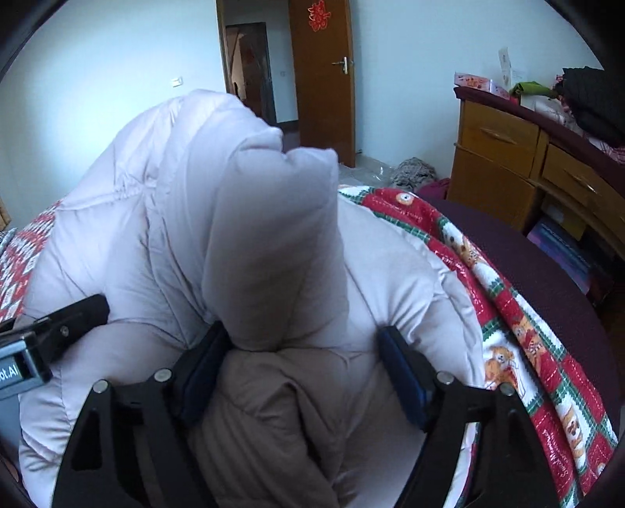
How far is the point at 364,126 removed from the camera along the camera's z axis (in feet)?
5.97

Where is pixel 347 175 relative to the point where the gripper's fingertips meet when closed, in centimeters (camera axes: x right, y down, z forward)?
(34.5, -79.0, 179.4)

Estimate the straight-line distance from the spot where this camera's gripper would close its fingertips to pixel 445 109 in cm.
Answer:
156.9

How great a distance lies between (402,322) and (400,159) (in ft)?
6.18

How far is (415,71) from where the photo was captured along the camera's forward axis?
1052 millimetres

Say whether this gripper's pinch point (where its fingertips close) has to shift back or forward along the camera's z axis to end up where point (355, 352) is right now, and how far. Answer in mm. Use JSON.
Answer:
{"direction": "back", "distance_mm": 36}

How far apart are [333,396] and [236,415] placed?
36 mm

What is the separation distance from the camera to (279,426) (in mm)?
68

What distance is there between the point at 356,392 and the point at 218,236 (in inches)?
3.05

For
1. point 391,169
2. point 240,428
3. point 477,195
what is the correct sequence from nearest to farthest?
1. point 240,428
2. point 477,195
3. point 391,169

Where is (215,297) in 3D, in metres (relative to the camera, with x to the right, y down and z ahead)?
(-0.034, 0.012, 0.084)

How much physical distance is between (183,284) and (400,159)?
1.91 meters

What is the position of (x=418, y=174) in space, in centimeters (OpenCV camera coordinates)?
(74.1, -58.8, 138.4)

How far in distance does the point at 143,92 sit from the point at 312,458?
2316 millimetres

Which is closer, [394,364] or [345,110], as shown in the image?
[394,364]

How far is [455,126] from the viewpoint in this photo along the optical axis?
1.04 m

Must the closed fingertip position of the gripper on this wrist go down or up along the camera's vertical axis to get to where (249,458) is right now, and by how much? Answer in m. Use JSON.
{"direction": "down", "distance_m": 0.028}

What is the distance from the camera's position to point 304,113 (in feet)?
7.67

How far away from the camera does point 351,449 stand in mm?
69

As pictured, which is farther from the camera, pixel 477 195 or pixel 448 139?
pixel 448 139

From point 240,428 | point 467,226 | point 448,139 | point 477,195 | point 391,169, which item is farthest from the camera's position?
point 391,169

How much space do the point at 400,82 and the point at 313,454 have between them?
6.149 ft

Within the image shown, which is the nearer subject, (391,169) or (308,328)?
(308,328)

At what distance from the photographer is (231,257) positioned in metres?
0.07

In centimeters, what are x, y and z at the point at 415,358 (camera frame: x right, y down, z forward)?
(3.8, 3.4, 7.4)

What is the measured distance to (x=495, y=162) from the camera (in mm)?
553

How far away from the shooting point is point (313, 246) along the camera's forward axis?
75 mm
